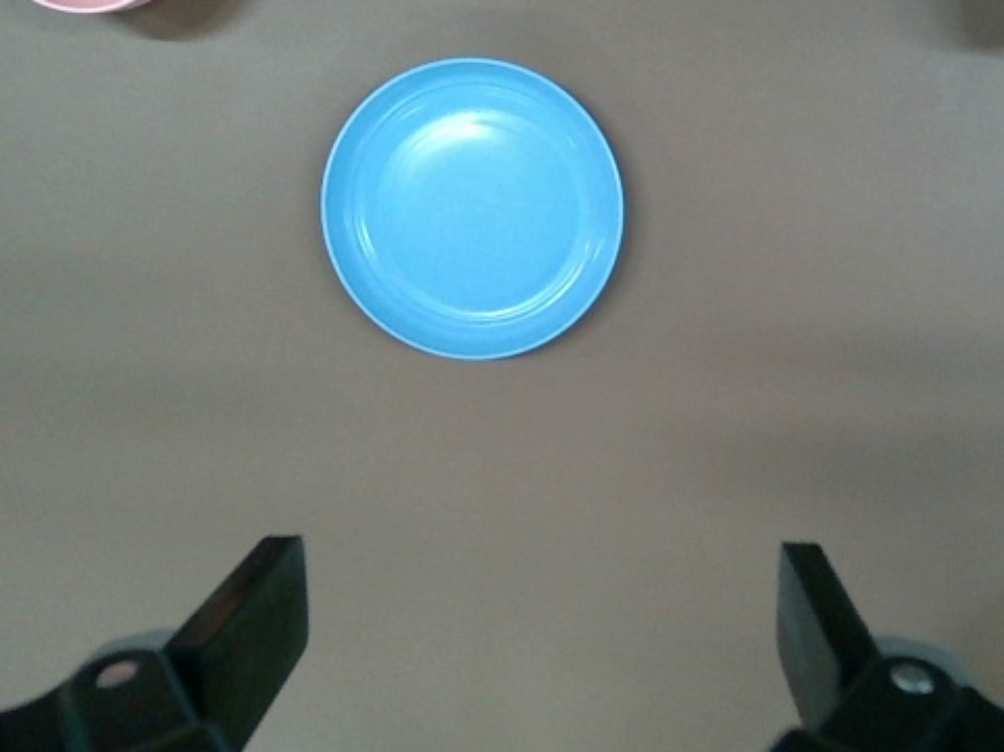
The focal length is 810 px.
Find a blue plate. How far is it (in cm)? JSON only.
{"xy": [473, 207], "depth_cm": 54.4}
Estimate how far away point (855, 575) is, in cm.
59.0
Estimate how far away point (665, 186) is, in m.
0.55
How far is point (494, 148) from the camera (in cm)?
53.9
